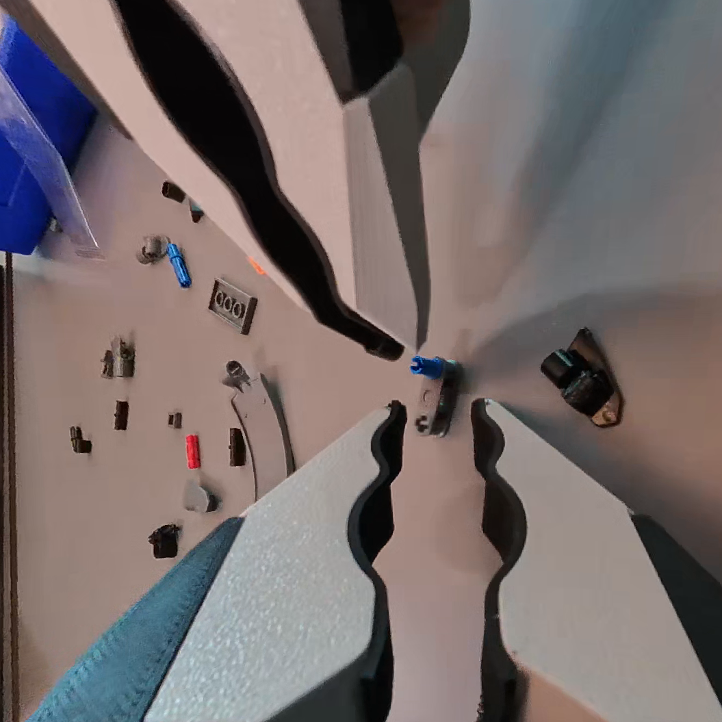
farther of pixel (159, 141) and the blue pin near (426, 366): The blue pin near (426, 366)
direct distance the blue pin near (426, 366)–pixel (353, 327): 2.4 cm
deeper object, pixel (183, 342) vs pixel (47, 276): Pixel (47, 276)
larger camera distance pixel (353, 327) or pixel (297, 493): Pixel (353, 327)
camera depth of pixel (177, 380): 28.6 cm
